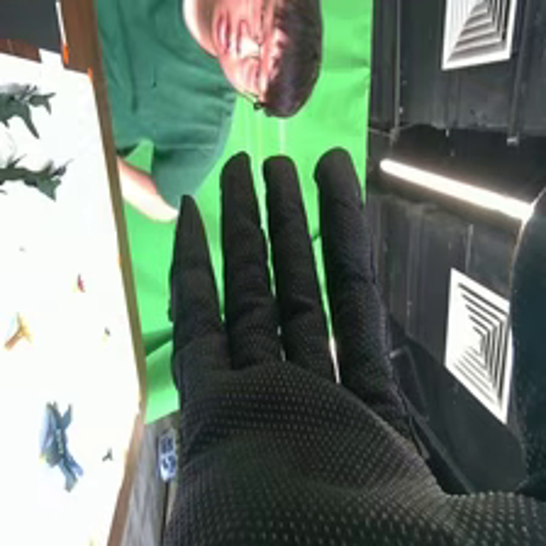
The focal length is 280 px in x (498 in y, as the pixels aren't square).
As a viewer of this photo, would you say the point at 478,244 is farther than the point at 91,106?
Yes

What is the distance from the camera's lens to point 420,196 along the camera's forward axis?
1.85 m

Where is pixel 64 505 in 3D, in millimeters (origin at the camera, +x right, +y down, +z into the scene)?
(-185, 116, 239)

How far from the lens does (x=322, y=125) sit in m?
1.27

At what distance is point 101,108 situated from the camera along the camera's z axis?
38.8 centimetres

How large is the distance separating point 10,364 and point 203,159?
64.1 cm

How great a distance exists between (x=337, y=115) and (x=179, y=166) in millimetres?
783

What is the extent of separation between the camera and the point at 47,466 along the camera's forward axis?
8.73 inches

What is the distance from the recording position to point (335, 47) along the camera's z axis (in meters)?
1.25

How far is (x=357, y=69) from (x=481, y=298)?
990 mm

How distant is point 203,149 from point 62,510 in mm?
634

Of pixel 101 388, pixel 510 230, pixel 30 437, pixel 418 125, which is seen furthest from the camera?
pixel 418 125

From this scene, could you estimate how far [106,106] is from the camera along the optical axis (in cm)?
40.7

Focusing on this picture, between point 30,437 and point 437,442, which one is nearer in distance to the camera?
point 30,437

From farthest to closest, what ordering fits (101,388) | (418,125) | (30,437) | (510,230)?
(418,125)
(510,230)
(101,388)
(30,437)

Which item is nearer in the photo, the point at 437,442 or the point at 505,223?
the point at 505,223

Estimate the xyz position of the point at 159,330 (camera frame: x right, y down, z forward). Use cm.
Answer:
(-56.0, 16.2, 132.3)

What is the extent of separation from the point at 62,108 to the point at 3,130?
0.09 metres

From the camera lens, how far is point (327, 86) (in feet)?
4.12

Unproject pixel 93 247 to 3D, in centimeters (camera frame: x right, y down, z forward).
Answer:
(-22.4, -1.6, 33.6)

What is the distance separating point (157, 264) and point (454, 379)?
1.89 meters

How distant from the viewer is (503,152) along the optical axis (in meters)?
1.53

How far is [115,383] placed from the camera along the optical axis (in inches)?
14.48
